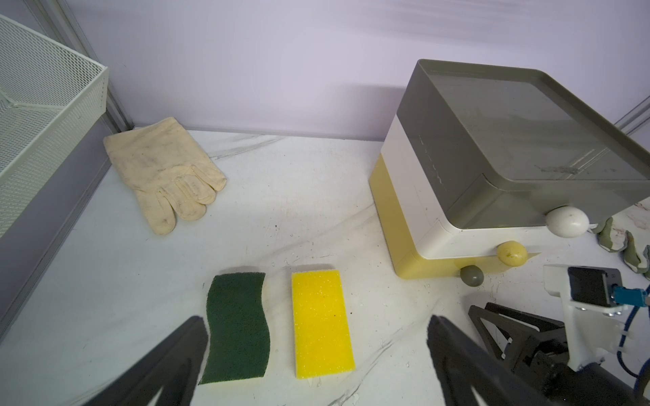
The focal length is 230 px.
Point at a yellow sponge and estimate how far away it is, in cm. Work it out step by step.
Position in the image: (323, 345)
Edge pixels: (294, 326), (346, 320)
Apparent span = sqrt((346 - 294)^2 + (326 - 320)^2) = 52 px
Real span: about 6.7 cm
Depth = focal length * real span / apparent span = 230 * 6.7 / 52 = 29.6 cm
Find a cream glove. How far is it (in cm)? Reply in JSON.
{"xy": [163, 165], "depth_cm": 41.2}
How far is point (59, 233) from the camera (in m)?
0.333
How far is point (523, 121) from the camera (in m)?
0.258
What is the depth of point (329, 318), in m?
0.292
